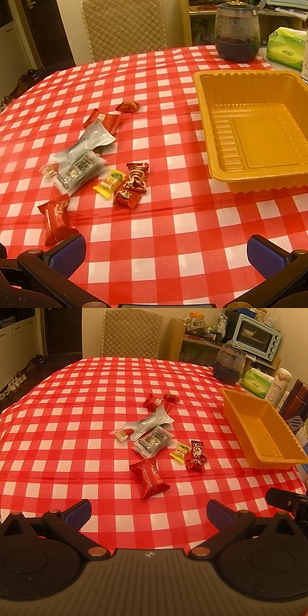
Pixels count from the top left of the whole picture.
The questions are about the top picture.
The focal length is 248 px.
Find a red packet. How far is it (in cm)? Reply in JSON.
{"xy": [55, 220], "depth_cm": 30.1}
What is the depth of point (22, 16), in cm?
227.1
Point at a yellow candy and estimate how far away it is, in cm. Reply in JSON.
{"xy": [109, 183], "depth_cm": 35.3}
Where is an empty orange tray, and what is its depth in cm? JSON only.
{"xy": [283, 177], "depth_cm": 28.4}
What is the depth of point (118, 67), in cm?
67.1
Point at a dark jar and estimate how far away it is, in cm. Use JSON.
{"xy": [237, 32], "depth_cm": 54.0}
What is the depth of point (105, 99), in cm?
54.7
